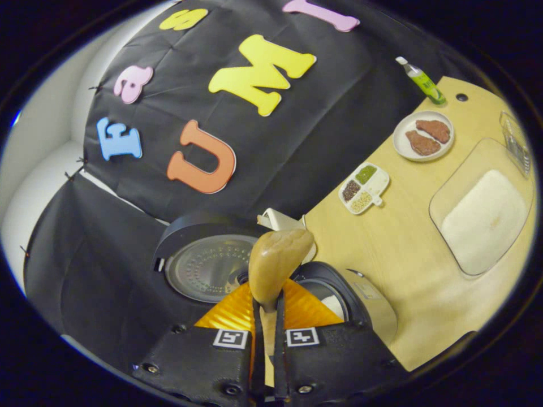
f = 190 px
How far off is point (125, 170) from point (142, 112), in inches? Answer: 13.5
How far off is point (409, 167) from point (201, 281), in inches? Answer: 22.5
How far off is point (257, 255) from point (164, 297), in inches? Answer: 34.7
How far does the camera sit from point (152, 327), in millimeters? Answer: 508
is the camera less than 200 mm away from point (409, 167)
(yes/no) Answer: no
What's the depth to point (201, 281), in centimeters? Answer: 25.1
